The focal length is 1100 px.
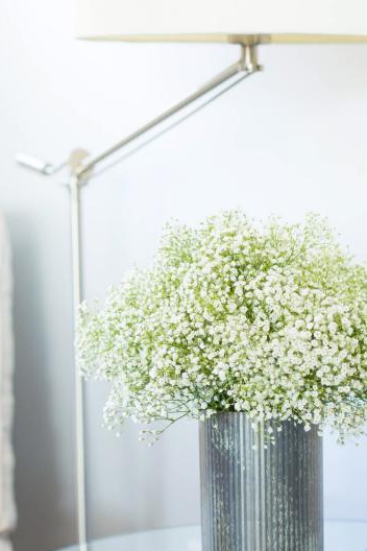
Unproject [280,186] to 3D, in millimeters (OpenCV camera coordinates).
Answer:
(125, -114, 1423)

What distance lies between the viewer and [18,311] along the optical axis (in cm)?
187

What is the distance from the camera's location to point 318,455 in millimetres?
989

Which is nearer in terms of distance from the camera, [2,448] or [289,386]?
[289,386]

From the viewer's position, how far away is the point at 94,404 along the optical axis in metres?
1.70

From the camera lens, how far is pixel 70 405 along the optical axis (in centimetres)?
178

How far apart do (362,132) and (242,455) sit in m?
0.52

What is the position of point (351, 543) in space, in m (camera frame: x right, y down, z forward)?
(0.18, 0.29, 1.18)

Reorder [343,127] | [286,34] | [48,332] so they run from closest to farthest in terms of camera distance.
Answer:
[286,34], [343,127], [48,332]

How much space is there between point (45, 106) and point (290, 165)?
1.77 feet

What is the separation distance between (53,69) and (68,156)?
0.14 m

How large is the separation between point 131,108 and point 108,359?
2.32 ft

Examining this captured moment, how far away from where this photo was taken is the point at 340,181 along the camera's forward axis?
135cm

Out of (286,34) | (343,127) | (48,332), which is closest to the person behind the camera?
(286,34)

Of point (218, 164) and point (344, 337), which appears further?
point (218, 164)

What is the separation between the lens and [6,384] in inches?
62.7

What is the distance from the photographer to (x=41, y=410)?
1.84 m

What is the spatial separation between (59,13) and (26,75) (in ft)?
0.43

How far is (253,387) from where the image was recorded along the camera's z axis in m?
0.91

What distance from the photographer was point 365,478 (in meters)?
1.34

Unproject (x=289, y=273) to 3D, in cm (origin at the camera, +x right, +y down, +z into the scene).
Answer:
(9, 0, 95)

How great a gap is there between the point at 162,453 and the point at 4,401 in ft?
0.79

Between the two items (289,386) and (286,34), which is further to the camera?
(286,34)
